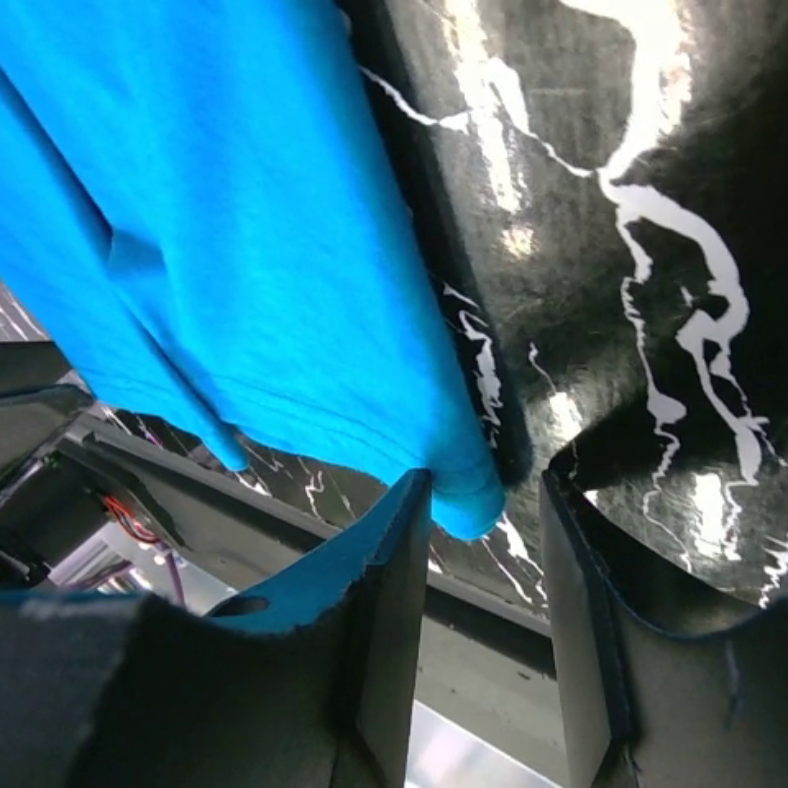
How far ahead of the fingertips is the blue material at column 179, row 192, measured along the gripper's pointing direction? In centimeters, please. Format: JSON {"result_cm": 4.1}
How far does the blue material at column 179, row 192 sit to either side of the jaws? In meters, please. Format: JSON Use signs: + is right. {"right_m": -0.065}
